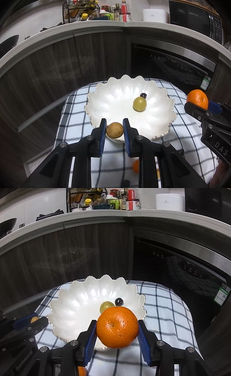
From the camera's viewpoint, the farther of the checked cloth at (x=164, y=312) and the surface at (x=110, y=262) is the surface at (x=110, y=262).
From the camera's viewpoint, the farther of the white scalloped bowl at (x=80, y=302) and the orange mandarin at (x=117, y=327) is the white scalloped bowl.
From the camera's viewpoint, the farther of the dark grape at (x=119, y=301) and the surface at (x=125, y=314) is the dark grape at (x=119, y=301).
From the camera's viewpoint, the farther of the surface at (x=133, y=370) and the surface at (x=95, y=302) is the surface at (x=95, y=302).
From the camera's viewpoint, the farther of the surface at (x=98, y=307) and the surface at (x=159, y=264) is the surface at (x=159, y=264).
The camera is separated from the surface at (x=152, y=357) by 2 inches.
